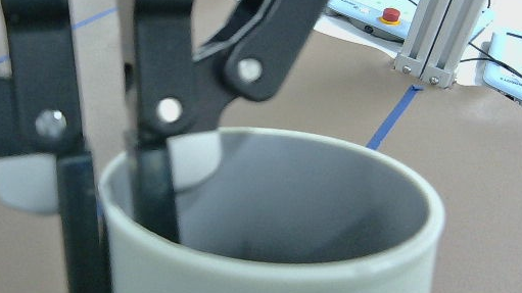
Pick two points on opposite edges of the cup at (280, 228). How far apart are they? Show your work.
Physical size ≈ 7.0 cm
Edges: (107, 228), (441, 228)
Apparent size = 441 - 107 = 334 px
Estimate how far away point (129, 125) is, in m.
0.109
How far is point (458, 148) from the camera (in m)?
0.476
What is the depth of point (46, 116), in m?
0.097
